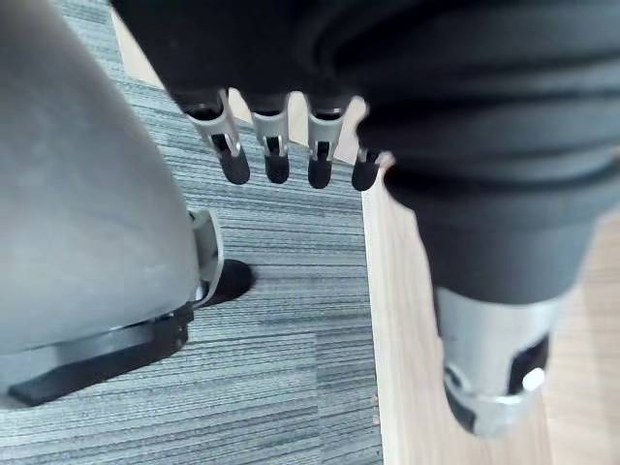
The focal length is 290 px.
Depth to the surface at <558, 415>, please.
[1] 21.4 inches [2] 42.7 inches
1
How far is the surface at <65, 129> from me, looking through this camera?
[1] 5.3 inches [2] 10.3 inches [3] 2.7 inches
3
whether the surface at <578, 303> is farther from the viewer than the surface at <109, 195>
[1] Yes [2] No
1
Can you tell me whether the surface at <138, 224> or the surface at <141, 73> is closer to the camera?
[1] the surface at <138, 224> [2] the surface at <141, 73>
1
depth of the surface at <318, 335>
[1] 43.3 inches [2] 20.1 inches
2
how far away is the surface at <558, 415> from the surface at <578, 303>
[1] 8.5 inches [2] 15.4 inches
1
